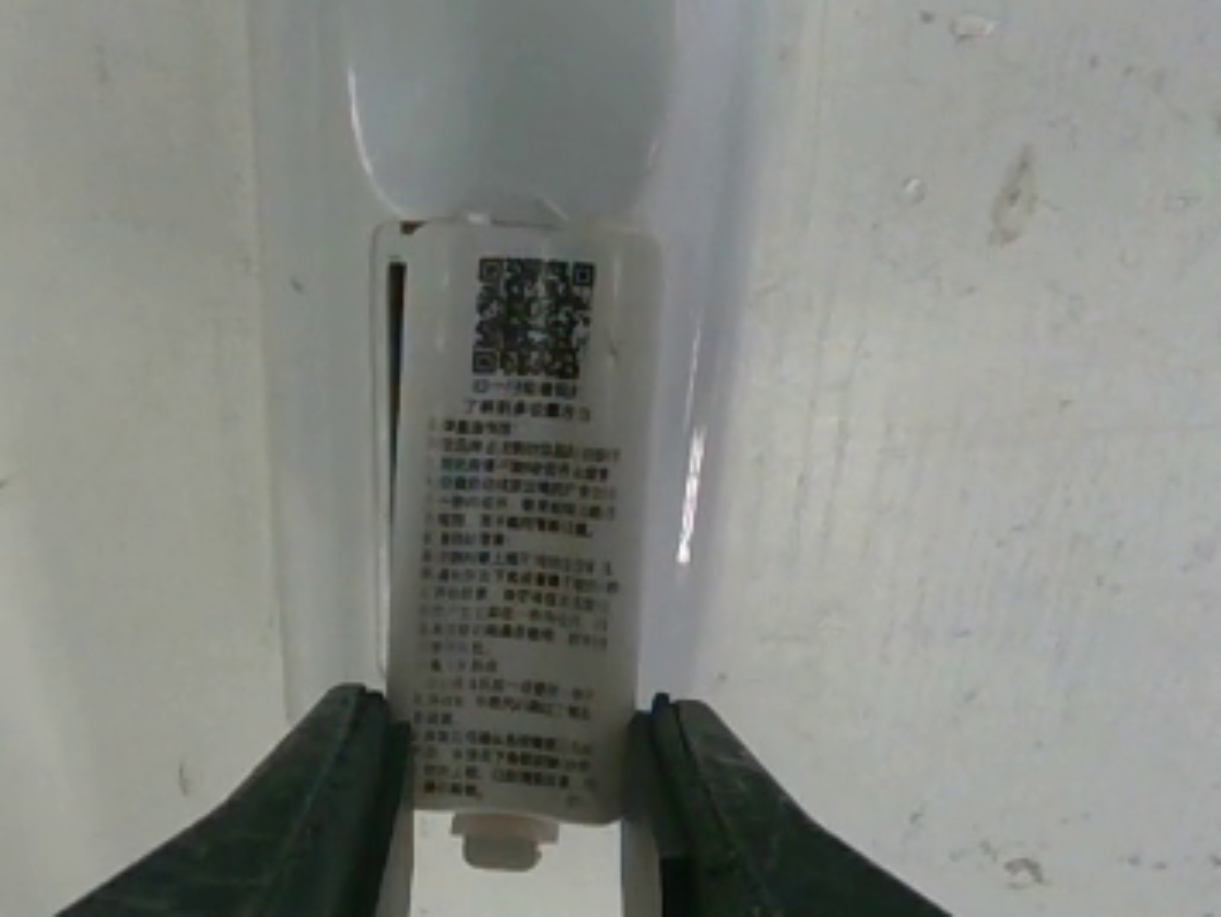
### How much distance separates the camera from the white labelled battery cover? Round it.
13 centimetres

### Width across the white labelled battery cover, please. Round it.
2 centimetres

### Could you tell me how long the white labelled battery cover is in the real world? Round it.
5 centimetres

